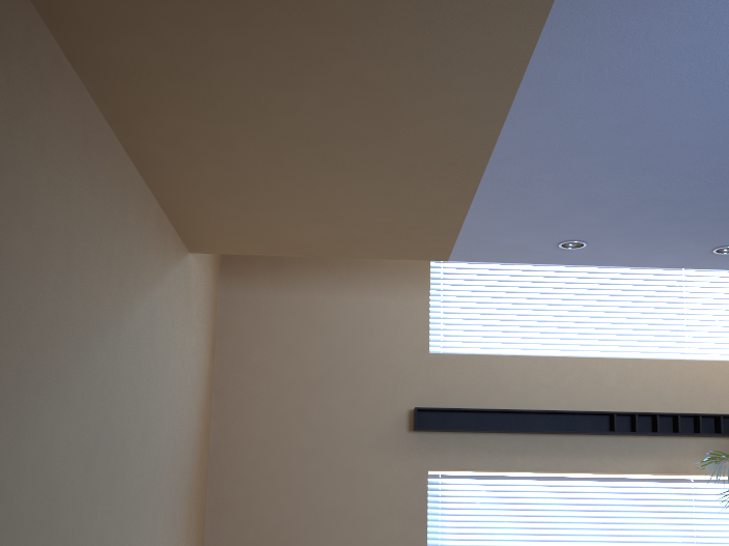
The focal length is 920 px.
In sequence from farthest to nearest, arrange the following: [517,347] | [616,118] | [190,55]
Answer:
[517,347] > [616,118] > [190,55]

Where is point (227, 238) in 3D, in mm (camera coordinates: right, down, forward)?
(-1035, -256, 7072)

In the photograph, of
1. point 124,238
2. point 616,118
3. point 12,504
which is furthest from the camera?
point 124,238

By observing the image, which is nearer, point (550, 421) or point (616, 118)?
point (616, 118)

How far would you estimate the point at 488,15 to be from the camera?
150 inches

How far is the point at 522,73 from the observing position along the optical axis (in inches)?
168

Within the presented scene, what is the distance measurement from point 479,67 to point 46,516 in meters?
2.80

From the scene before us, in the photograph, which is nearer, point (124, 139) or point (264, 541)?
point (124, 139)

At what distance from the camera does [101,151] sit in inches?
193

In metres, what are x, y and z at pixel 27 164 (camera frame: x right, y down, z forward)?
(-1.36, -0.44, 3.83)

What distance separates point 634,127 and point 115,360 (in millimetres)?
3118

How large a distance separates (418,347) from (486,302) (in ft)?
3.24

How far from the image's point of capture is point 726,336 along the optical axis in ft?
31.1

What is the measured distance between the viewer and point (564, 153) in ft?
17.1

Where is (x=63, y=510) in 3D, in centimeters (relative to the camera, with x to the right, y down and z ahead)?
(-141, 112, 433)

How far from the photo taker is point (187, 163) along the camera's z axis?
5.55 metres

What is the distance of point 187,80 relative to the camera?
448 cm

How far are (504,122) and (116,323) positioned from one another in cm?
242

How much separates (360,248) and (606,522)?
4.04 metres

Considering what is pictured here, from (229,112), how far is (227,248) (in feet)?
8.57

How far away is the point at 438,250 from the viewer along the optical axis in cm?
721

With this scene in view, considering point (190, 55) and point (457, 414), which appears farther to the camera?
point (457, 414)

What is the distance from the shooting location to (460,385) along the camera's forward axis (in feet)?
29.3
